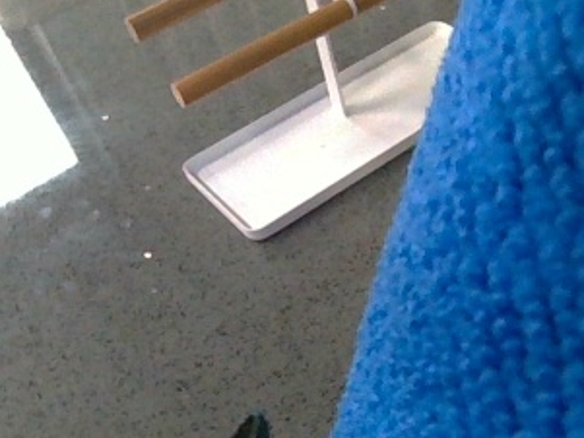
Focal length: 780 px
Depth of the tray at (324, 146) from the viewer (inches)? Roughly is fine. Spell it out.

twenty-two inches

Need the camera-distance difference: the surface at (371, 41) minus the surface at (520, 132). Report lengths in inches. Roughly is fine. Spell it out.

twenty-four inches

distance from camera to the surface at (443, 396) (inches)? Roughly is fine. Spell it out.

three inches

Please report the distance between the lens and the surface at (431, 12). Report lengths in inches. Roughly is fine. Spell it out.

twenty-seven inches

Depth estimate for the surface at (41, 229), please. Report lengths in inches. Roughly is fine. Spell it out.

twenty-three inches

How long would a straight line from the surface at (431, 12) to the surface at (522, 121) be (inches)? Roughly is fine. Spell it out.

twenty-six inches

